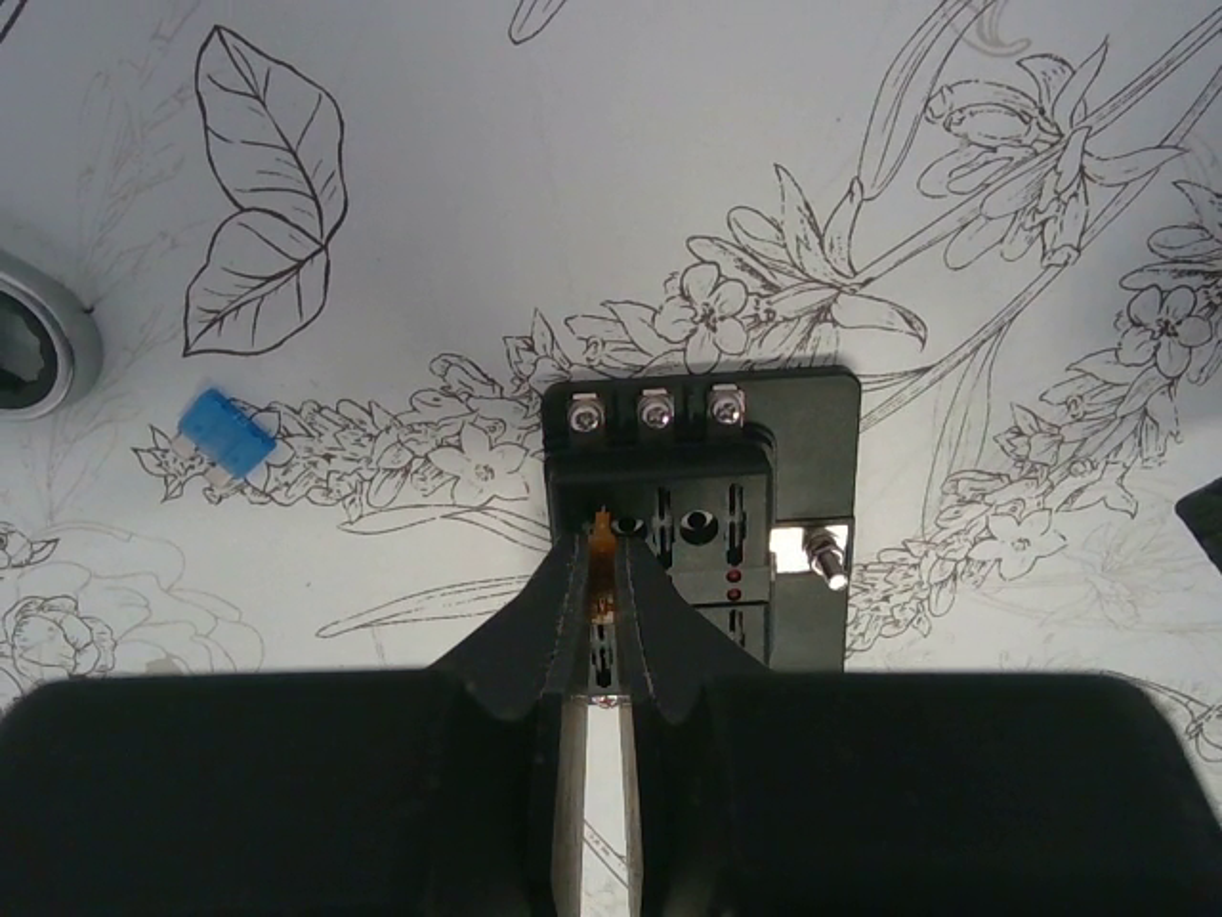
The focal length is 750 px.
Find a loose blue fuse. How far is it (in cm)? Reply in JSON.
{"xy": [230, 434], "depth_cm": 16.9}
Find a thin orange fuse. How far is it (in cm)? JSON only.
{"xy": [604, 528], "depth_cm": 15.3}
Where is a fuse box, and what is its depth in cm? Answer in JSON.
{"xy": [764, 478], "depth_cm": 15.7}
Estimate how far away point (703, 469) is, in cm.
15.7
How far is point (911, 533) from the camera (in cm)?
18.3
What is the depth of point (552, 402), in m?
0.165
